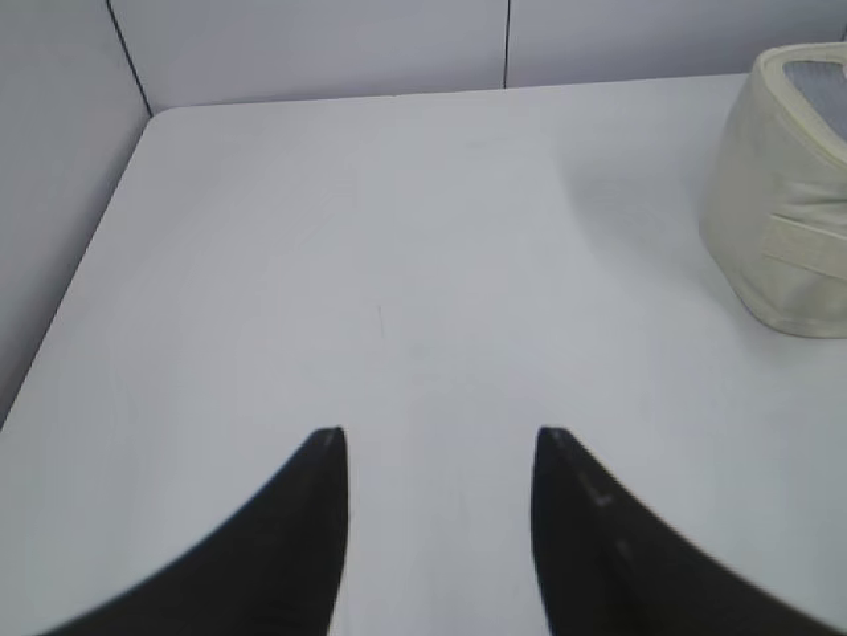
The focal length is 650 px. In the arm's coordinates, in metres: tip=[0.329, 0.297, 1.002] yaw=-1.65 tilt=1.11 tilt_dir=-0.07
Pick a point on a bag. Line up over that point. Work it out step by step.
Bag: at (782, 198)
Going straight down, the gripper lands: below the picture
Error right in the picture ≈ 0.207 m
Error up in the picture ≈ 0.258 m
Picture right, in the arm's axes = (cos(yaw), sin(yaw)) = (cos(-1.65), sin(-1.65)) = (-0.079, -0.997)
Picture up, in the arm's axes = (-sin(yaw), cos(yaw)) = (0.997, -0.079)
Move = error right * picture right + error up * picture up = 0.207 * (-0.079, -0.997) + 0.258 * (0.997, -0.079) = (0.241, -0.227) m
New position = tip + move = (0.329, 0.297) + (0.241, -0.227) = (0.570, 0.070) m
Length of the move = sqrt(0.241^2 + (-0.227)^2) = 0.331 m
Lined up before moving (within 0.02 m)? 0.331 >= 0.02, so no
